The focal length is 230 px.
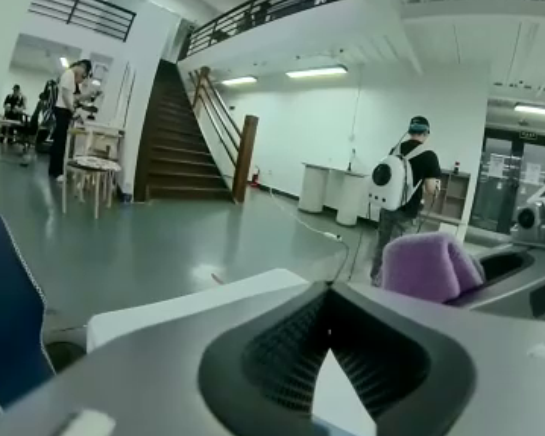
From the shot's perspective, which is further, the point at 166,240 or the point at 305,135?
the point at 305,135

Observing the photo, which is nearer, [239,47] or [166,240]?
[166,240]

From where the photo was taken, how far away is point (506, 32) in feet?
3.450

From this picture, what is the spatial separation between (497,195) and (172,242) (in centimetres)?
572.2

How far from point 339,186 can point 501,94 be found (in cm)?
306.6

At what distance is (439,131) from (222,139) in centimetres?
333.1

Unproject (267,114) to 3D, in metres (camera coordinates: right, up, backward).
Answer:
(-0.144, 1.962, -4.141)

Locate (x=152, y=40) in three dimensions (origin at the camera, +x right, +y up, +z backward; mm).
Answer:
(-1634, 2083, -2274)

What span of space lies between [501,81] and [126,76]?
551.2cm

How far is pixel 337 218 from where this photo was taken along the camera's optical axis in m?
3.128

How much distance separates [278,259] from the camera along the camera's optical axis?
6.314 ft

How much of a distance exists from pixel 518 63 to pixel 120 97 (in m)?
5.355

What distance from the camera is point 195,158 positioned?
3545 mm

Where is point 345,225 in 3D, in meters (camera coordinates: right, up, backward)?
(0.974, -0.124, -3.027)

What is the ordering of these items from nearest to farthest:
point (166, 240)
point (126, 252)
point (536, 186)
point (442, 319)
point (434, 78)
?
point (442, 319), point (126, 252), point (166, 240), point (434, 78), point (536, 186)

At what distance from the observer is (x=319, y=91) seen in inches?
134.36

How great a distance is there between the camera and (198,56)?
14.086 ft

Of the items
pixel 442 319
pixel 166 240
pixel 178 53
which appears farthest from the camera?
pixel 178 53

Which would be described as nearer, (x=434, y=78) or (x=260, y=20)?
(x=434, y=78)

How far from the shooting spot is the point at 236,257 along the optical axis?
6.032 ft

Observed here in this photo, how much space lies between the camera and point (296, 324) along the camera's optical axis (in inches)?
3.40

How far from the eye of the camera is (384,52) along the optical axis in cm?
240.1

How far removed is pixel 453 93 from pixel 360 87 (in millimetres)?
1407
